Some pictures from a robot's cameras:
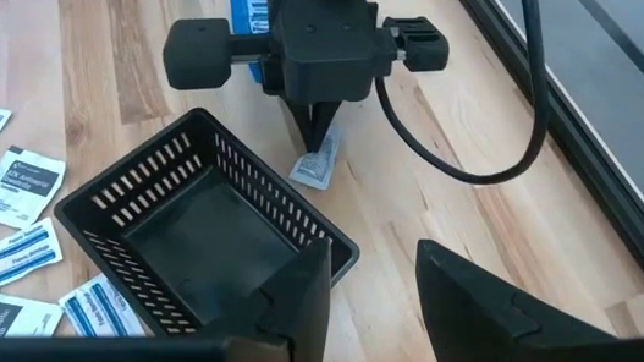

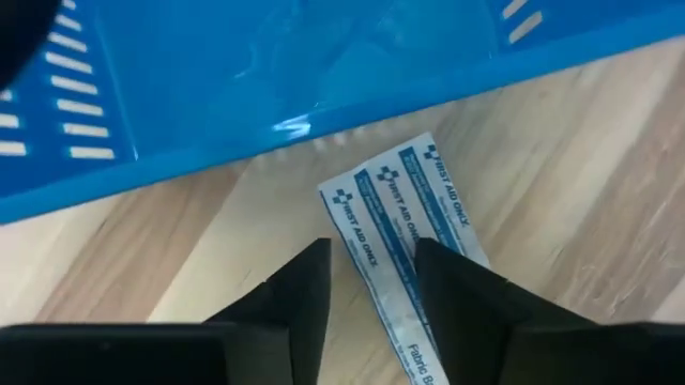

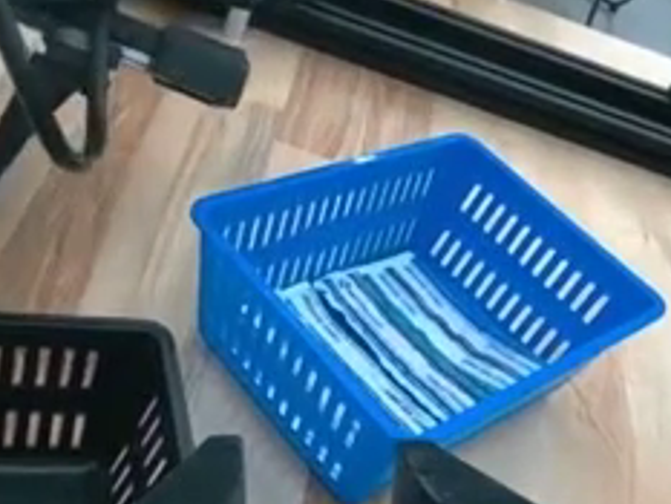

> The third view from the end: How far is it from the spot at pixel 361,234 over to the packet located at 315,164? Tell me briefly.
Best guess: 0.068 m.
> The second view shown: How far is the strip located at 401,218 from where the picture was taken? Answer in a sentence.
The strip located at 401,218 sits about 0.112 m away.
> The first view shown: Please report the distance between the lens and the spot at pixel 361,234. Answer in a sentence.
The camera is 0.300 m from the spot at pixel 361,234.
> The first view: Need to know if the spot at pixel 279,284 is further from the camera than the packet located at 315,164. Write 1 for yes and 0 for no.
0
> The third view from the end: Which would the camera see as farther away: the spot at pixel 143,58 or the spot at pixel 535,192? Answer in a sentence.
That's the spot at pixel 143,58.
